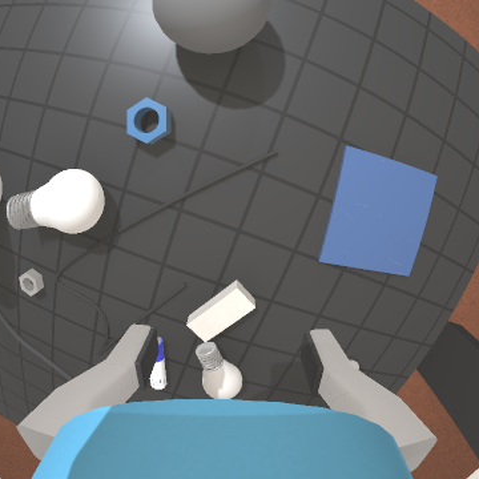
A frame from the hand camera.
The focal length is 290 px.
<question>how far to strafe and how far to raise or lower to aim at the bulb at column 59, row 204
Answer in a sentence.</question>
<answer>Shift 10.1 cm to the left and 5.2 cm up.</answer>
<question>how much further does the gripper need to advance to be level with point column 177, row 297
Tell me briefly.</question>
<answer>Point column 177, row 297: 9.3 cm.</answer>
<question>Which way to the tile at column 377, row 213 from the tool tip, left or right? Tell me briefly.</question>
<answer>Right.</answer>
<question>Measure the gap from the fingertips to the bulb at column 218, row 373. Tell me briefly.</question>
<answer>Close to 10.5 cm.</answer>
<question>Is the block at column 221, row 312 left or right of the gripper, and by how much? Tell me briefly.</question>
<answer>Probably 0.7 cm to the left.</answer>
